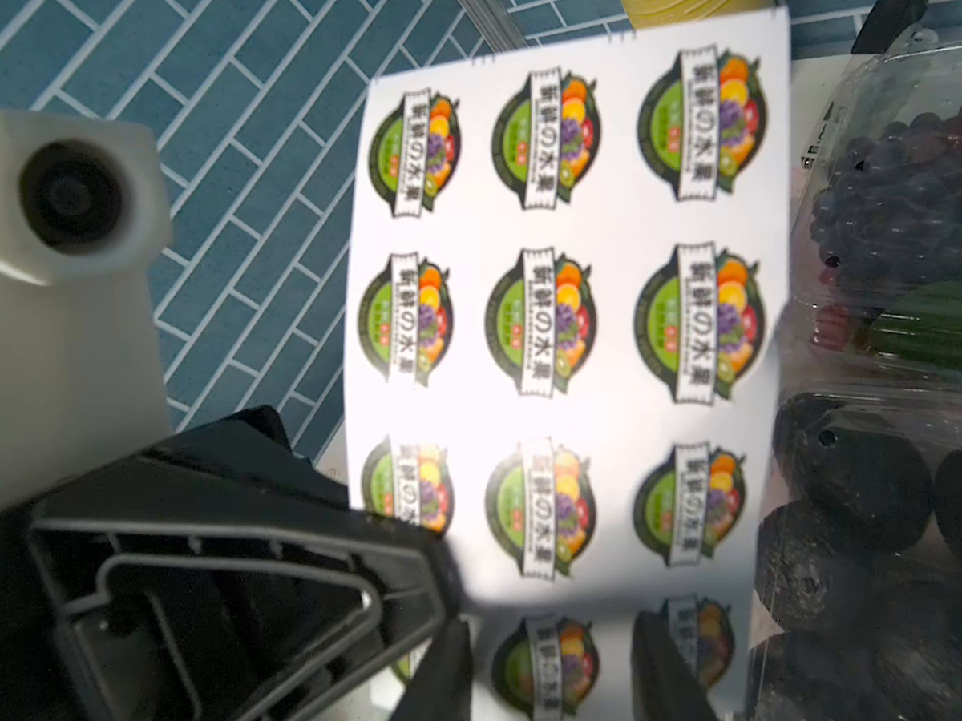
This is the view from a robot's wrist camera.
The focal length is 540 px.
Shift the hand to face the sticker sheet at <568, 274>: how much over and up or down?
0.5 cm right; 5.5 cm up.
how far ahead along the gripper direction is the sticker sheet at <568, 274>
About 2.1 cm.
